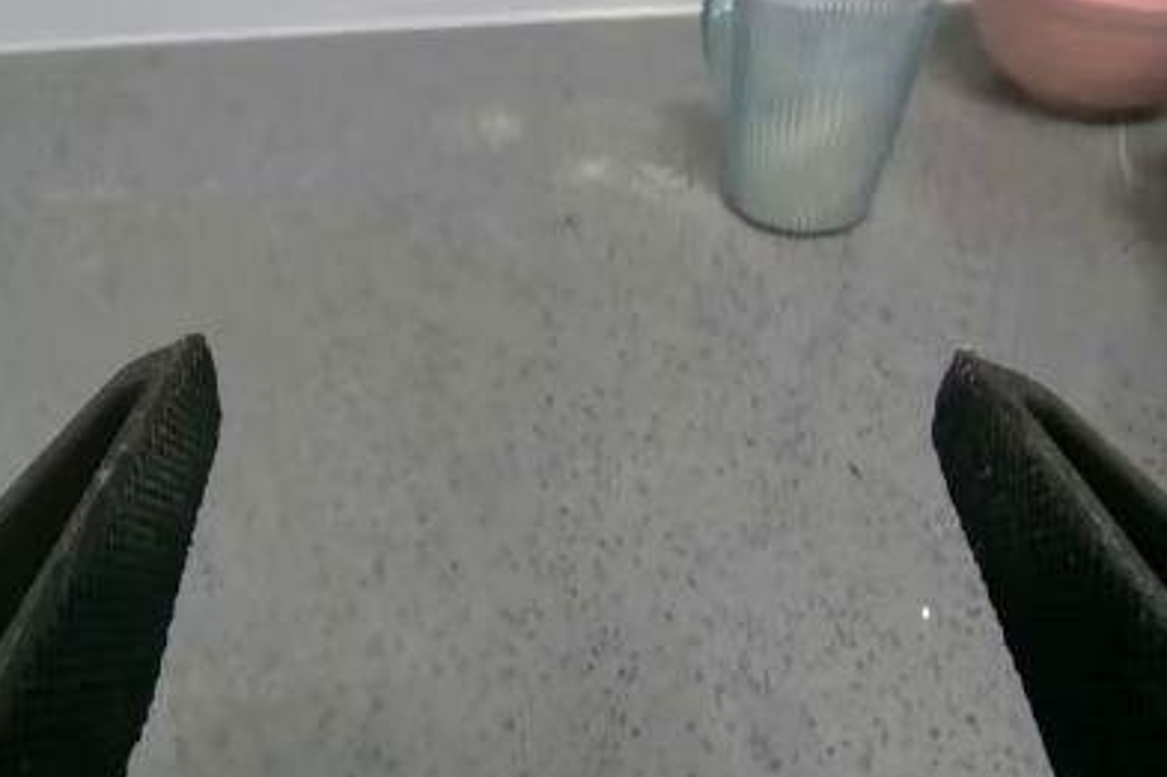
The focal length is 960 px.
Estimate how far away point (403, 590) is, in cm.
32.1
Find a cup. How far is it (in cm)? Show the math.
Pixel: (817, 78)
Endpoints: (713, 86), (912, 86)
Size in pixels = 912 − 713 = 199 px
Real size ≈ 8.5 cm
Depth = focal length × real size ÷ size in pixels = 960 × 8.5 ÷ 199 = 41.0 cm
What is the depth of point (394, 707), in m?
0.29
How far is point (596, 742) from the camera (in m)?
0.28
